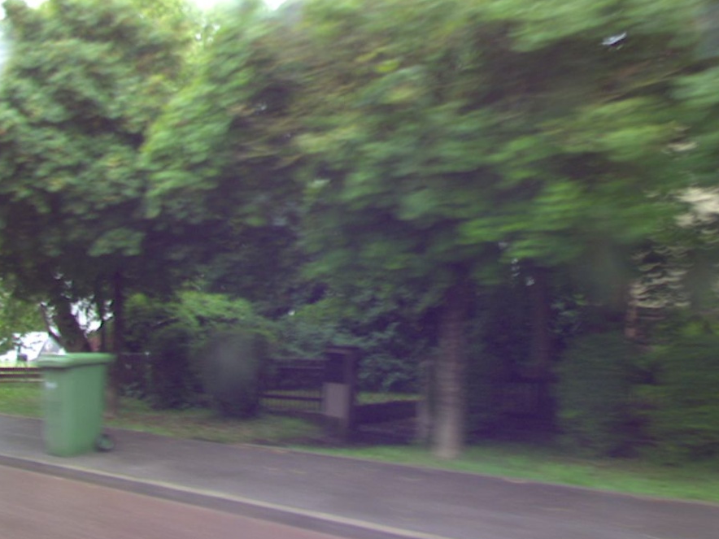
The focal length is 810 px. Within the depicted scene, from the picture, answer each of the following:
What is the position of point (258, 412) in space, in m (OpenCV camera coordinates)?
(-1.73, 2.37, 13.59)

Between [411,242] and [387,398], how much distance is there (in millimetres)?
7687

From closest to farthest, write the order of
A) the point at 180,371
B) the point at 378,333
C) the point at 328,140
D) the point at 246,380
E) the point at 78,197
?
the point at 328,140 < the point at 78,197 < the point at 246,380 < the point at 180,371 < the point at 378,333

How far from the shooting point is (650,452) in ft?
32.1

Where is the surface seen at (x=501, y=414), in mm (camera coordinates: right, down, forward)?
(1831, 1836, 10595)

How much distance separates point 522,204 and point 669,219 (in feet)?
4.34

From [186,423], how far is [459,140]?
741 centimetres

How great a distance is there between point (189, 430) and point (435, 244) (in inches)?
218

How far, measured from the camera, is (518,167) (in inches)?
295

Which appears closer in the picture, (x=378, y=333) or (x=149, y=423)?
(x=149, y=423)

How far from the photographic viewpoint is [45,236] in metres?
9.68

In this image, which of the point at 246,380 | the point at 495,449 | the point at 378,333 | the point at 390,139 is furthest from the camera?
the point at 378,333

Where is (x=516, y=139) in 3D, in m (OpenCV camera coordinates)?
(1.34, -1.08, 7.17)

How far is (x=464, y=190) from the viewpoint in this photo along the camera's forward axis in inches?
294

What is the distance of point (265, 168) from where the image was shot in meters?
8.77

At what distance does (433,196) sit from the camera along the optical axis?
24.2ft

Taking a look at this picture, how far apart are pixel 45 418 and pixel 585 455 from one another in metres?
6.07

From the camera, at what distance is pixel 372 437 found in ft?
42.7

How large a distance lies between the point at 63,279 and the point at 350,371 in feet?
16.6

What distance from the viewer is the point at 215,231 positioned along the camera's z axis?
1029cm

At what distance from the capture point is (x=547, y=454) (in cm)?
958

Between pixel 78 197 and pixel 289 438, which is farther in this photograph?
pixel 289 438

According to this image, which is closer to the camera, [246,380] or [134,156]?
[134,156]
